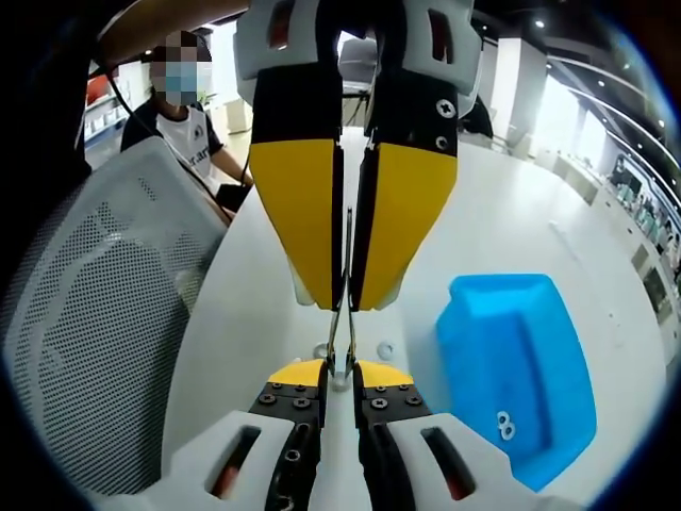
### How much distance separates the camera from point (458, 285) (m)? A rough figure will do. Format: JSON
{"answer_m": 0.14}

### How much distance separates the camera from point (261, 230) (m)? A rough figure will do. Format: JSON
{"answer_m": 0.25}

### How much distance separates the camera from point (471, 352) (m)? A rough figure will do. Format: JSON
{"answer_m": 0.11}

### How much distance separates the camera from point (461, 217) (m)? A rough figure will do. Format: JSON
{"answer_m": 0.29}

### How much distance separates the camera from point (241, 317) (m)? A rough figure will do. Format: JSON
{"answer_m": 0.17}

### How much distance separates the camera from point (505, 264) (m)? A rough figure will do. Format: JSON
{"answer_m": 0.23}

